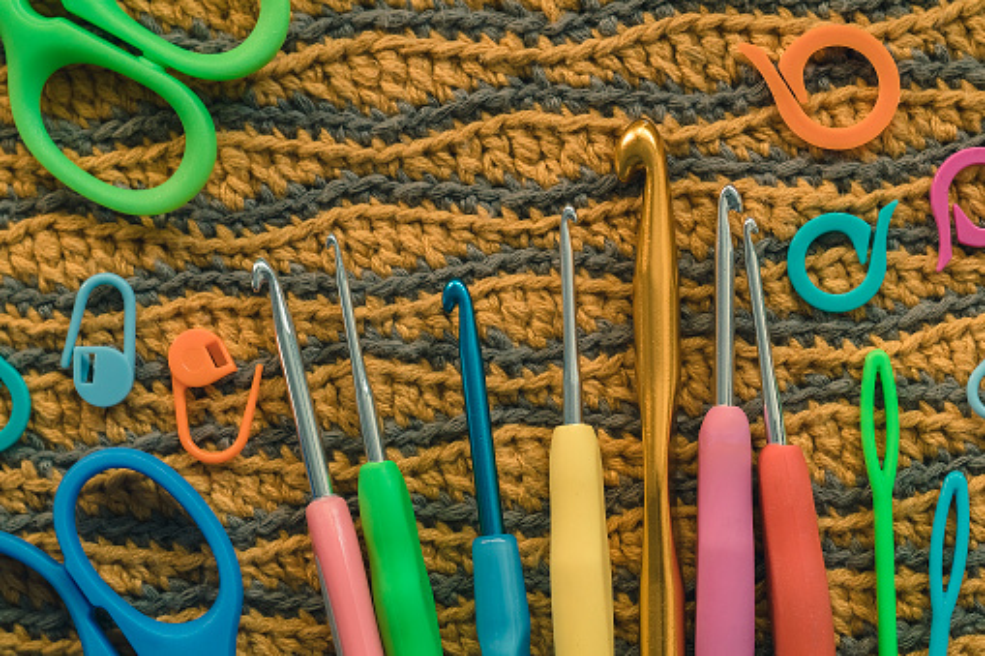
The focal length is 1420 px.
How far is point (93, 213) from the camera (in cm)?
24.2
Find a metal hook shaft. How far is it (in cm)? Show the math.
Location: (295, 382)
Endpoints: (262, 258), (324, 496)
Size in pixels = √((324 - 262)² + (496 - 258)²) = 246 px
True size ≈ 4.0 cm
Distance from the camera = focal length · true size / size in pixels = 1420 · 4.0 / 246 = 23.1 cm
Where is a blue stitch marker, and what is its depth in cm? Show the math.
Location: (860, 246)
Endpoints: (800, 295), (898, 202)
Size in pixels = √((898 - 800)² + (295 - 202)²) = 135 px
True size ≈ 2.3 cm
Distance from the camera = focal length · true size / size in pixels = 1420 · 2.3 / 135 = 24.2 cm
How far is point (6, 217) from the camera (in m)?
0.24
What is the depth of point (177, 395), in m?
0.24
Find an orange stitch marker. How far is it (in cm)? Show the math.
Location: (798, 91)
Endpoints: (740, 51), (895, 107)
Size in pixels = √((895 - 740)² + (107 - 51)²) = 165 px
True size ≈ 2.8 cm
Distance from the camera = focal length · true size / size in pixels = 1420 · 2.8 / 165 = 24.1 cm
